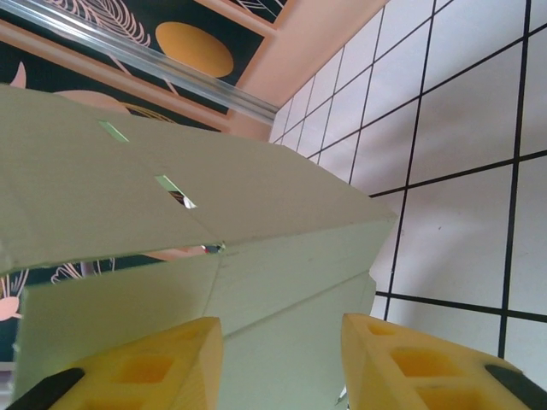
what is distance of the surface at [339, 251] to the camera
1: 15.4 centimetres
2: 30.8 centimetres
1
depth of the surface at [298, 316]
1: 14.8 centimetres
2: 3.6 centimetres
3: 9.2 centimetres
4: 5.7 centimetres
1
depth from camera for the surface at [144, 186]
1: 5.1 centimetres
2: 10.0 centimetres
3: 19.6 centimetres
2
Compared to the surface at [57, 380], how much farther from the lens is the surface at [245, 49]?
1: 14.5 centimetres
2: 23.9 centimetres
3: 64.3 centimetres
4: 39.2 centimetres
3
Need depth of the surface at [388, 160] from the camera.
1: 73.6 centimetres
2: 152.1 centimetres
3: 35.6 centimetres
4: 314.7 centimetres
3
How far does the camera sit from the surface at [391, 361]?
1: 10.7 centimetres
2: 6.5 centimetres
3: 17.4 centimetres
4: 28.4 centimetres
2
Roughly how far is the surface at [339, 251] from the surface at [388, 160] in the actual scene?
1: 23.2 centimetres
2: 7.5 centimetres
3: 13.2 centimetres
1
